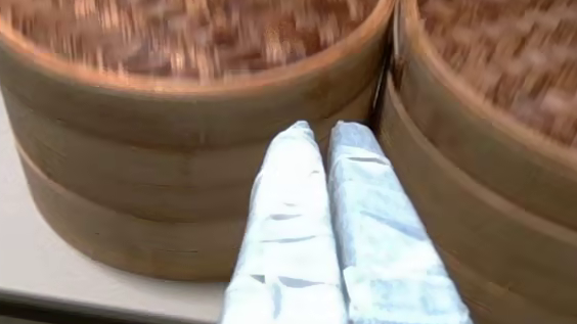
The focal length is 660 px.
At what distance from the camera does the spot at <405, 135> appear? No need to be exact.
381 millimeters
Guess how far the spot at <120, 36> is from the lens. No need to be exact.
372 millimeters
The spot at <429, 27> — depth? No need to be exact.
400 millimeters
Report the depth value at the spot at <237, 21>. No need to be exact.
386 millimeters
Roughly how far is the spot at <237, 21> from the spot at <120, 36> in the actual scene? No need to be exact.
68 millimeters
